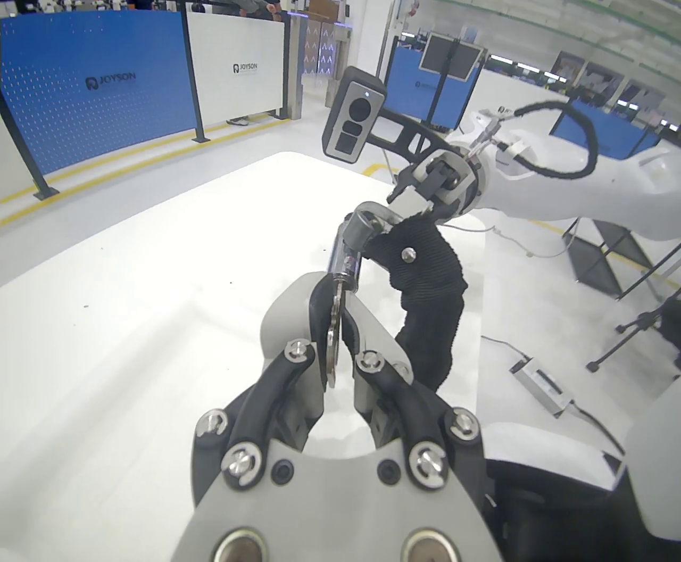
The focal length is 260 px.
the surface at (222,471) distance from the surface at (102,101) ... 2.84 m
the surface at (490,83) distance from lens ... 3.38 m
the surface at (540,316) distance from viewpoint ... 1.54 m
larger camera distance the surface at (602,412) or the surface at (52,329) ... the surface at (602,412)
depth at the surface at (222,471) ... 0.06 m
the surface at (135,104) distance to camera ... 1.97 m
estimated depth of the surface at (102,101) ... 1.77 m
